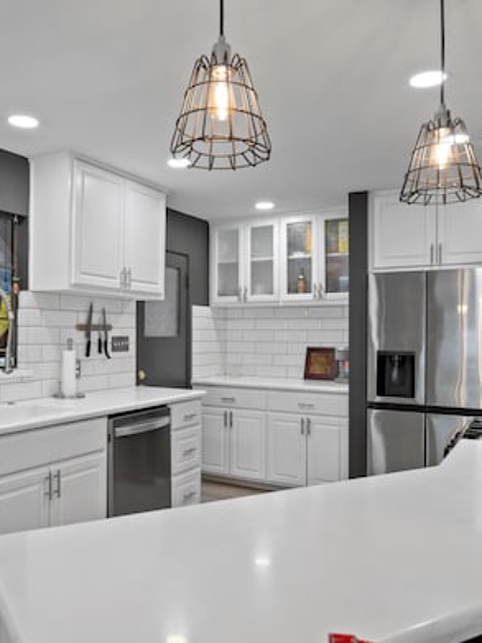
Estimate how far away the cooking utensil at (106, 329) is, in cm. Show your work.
Opposite edges: (105, 308), (104, 356)
Actual span ≈ 33.9 cm
Span in the image = √((105 - 104)² + (356 - 308)²) = 48 px
Focal length ≈ 580 px
Depth = focal length · actual span / span in the image = 580 · 33.9 / 48 = 409.6 cm
